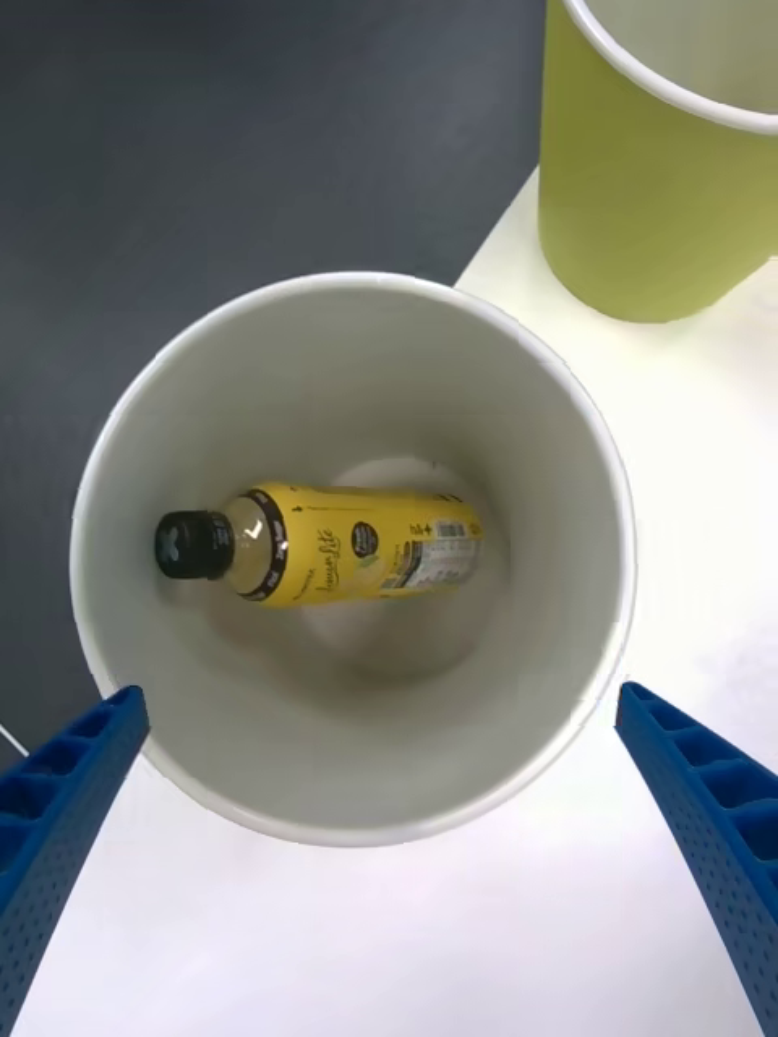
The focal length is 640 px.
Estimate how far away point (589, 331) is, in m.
0.455
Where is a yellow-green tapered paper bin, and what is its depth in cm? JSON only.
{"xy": [660, 156], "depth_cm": 26.8}
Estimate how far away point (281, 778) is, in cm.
25.1
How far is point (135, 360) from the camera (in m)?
0.524
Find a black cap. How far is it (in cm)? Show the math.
Position in the image: (179, 545)
Endpoints: (154, 545), (232, 545)
Span in the image = 232 − 154 = 78 px
Actual span ≈ 3.3 cm
Distance = focal length × actual span / span in the image = 640 × 3.3 / 78 = 27.1 cm
